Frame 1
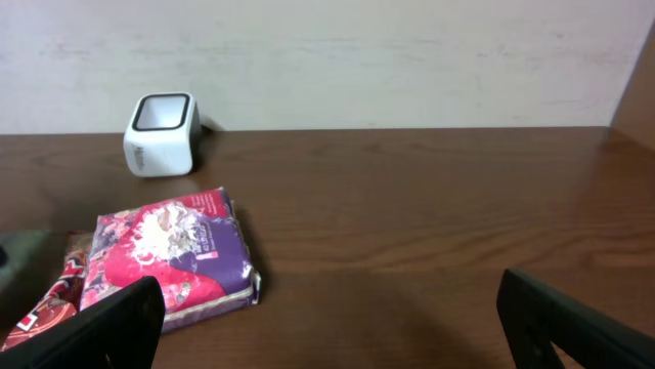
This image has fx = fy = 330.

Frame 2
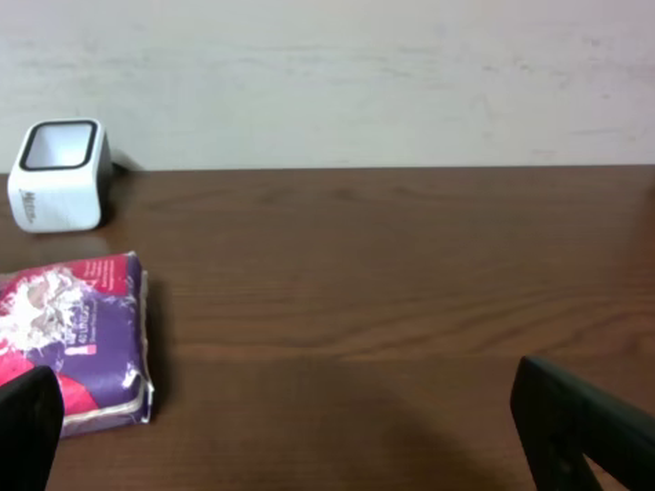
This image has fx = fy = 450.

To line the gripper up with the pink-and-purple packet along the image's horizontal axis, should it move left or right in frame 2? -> left
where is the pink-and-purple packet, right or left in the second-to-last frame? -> left
